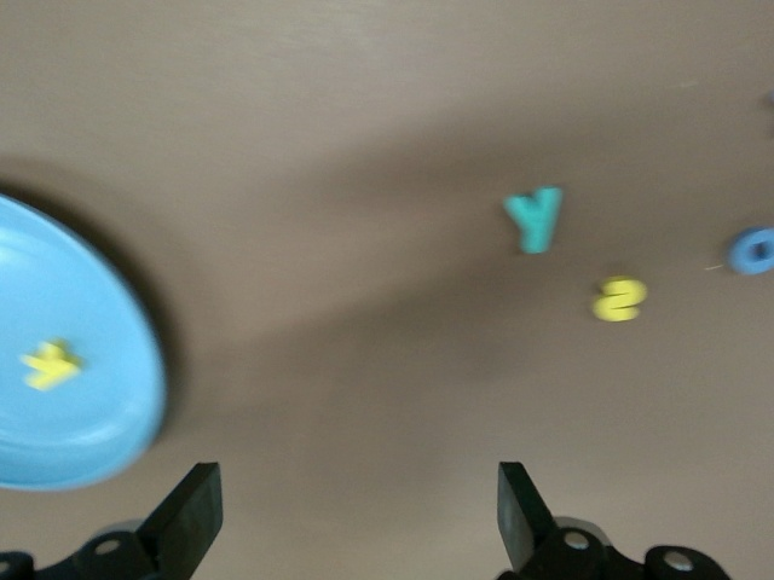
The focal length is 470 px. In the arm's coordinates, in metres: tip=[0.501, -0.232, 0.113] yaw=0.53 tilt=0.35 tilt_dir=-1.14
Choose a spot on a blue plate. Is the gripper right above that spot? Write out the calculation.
Blue plate: pixel (81, 365)
Going straight down, the gripper lands at: (379, 316)
Offset right in the image: about -0.181 m
Offset up in the image: about -0.027 m
Image right, in the arm's axes = (cos(yaw), sin(yaw)) = (cos(0.53), sin(0.53)) = (0.863, 0.506)
Image up, in the arm's axes = (-sin(yaw), cos(yaw)) = (-0.506, 0.863)
Move = offset right * image right + offset up * image up = -0.181 * (0.863, 0.506) + (-0.027) * (-0.506, 0.863) = (-0.143, -0.115) m
New position = tip + move = (0.501, -0.232) + (-0.143, -0.115) = (0.358, -0.347) m
Length of the move = sqrt((-0.143)^2 + (-0.115)^2) = 0.184 m
Lined up (within 0.02 m)? 0.184 >= 0.02, so no
